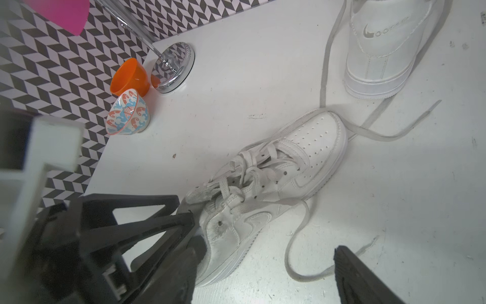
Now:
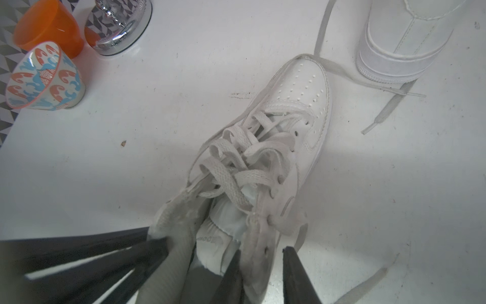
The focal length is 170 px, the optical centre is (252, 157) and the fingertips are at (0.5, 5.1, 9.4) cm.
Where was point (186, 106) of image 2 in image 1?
[217, 127]
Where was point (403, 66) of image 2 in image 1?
[375, 87]
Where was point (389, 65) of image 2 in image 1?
[364, 87]
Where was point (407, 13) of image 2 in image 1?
[363, 54]
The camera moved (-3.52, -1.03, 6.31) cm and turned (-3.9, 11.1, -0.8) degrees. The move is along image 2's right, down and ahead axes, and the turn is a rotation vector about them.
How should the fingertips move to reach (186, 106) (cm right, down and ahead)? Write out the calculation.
Same point in image 1: (217, 127)
Lens distortion: small
Corrected for the turn = (217, 127) rotated by (3.9, -11.1, 0.8) degrees = (180, 112)
Parallax in x = 180 − 186 = -6 px, too small to triangulate
Depth ≈ 25.6 cm
Right of the camera ≈ -9.9 cm
Down from the camera ≈ -7.2 cm
From the fingertips = (right, down, depth) − fingertips = (-9.9, -7.2, 25.6) − (0.5, 5.1, 9.4) = (-10.4, -12.3, 16.2) cm
Is that point where the fingertips would close? no
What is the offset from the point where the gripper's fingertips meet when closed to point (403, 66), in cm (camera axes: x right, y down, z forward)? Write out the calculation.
Same point in image 1: (375, 87)
Lens distortion: small
Corrected for the turn = (375, 87) rotated by (3.9, -11.1, 0.8) degrees = (334, 83)
Parallax in x = 334 − 403 = -69 px
Pixels from centre = 334 − 252 = 82 px
Depth = (focal length × move right − pixels from centre × move ahead) ÷ parallax = (170 × (-3.52) − 82 × 6.31) ÷ (-69) = (-598.4 − 517.42) ÷ (-69) = -1115.82 ÷ (-69) = 16.2 cm
Right of the camera ≈ 14.3 cm
Down from the camera ≈ -8.2 cm
From the fingertips = (right, down, depth) − fingertips = (14.3, -8.2, 16.2) − (0.5, 5.1, 9.4) = (13.8, -13.3, 6.8) cm
Is that point where the fingertips would close? no
